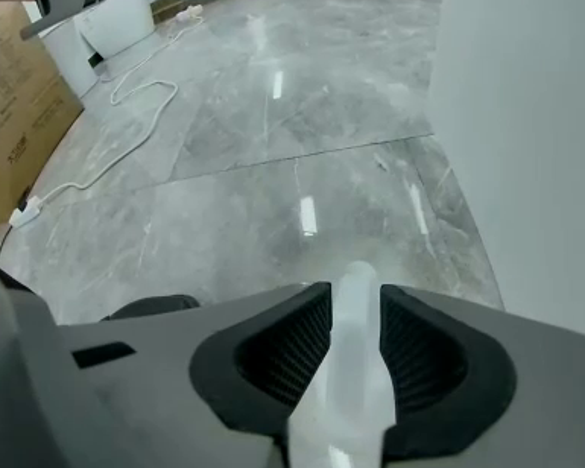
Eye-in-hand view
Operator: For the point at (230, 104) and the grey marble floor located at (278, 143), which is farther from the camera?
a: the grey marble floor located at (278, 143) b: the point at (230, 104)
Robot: b: the point at (230, 104)
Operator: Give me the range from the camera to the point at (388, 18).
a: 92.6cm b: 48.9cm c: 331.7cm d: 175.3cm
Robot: b: 48.9cm
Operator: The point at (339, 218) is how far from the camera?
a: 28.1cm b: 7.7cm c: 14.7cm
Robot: a: 28.1cm
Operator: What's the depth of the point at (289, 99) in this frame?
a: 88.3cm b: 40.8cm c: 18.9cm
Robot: b: 40.8cm
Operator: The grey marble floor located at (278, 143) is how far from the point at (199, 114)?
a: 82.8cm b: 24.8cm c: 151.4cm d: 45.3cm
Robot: b: 24.8cm
